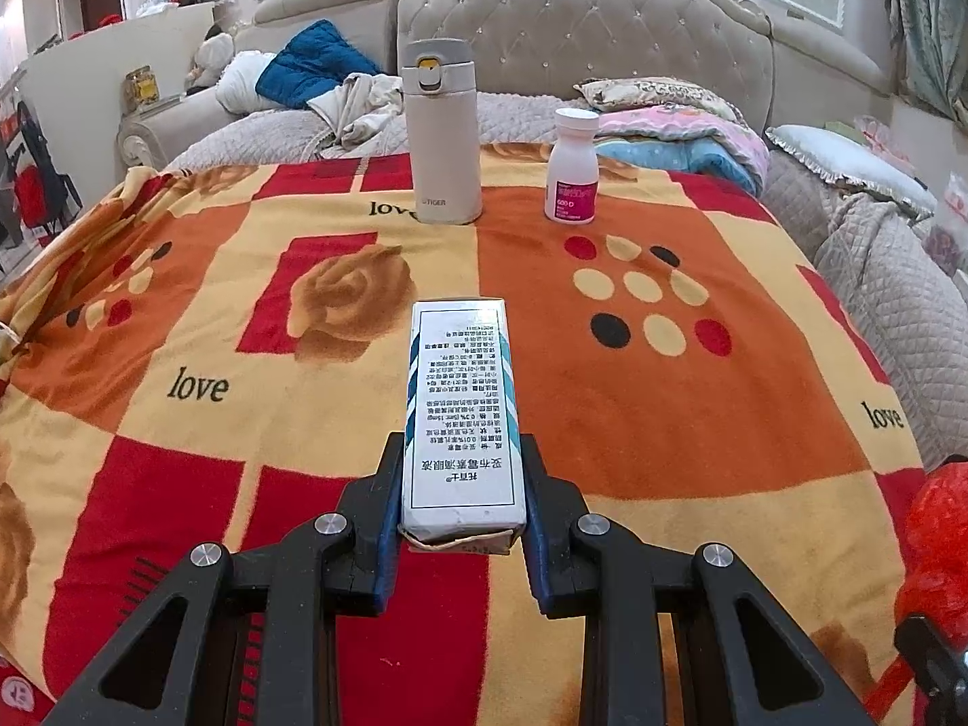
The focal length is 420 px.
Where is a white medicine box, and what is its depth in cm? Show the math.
Pixel: (461, 406)
Edge pixels: (407, 421), (518, 427)
Span in pixels = √((518 − 407)² + (427 − 421)²) = 111 px
Real span ≈ 2.8 cm
Distance from the camera = focal length × real span ÷ span in pixels = 420 × 2.8 ÷ 111 = 10.6 cm
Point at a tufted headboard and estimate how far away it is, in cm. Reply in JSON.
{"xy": [589, 33], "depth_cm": 110.2}
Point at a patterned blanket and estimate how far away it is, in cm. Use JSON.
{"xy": [195, 325], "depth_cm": 29.7}
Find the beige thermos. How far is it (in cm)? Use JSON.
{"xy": [441, 131], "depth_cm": 32.1}
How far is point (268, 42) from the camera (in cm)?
138.9
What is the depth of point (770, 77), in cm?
103.5
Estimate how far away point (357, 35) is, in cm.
134.0
